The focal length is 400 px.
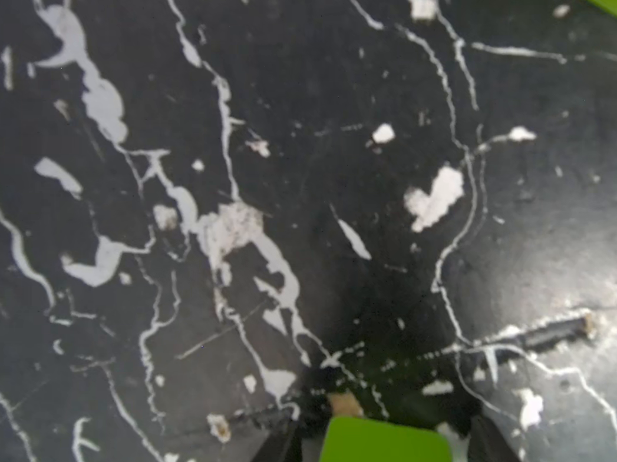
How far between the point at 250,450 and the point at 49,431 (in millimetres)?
54

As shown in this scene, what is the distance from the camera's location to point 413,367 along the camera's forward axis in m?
0.090

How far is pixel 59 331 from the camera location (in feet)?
0.368

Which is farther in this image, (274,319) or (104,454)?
(104,454)

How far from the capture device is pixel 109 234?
10.2 cm

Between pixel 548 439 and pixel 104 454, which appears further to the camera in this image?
pixel 104 454

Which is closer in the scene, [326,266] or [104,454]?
[326,266]

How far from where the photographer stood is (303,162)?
86 millimetres

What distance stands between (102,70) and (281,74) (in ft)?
0.126

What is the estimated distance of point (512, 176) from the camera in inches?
2.93

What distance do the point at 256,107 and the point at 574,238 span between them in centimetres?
7.1

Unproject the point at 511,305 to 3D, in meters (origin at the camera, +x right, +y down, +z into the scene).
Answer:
(0.045, 0.015, 0.081)

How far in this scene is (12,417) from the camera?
12.3 cm

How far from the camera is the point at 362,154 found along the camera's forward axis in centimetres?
8.2

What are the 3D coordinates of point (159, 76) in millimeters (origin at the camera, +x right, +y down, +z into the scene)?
(-30, -30, 89)

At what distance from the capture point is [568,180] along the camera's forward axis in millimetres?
72
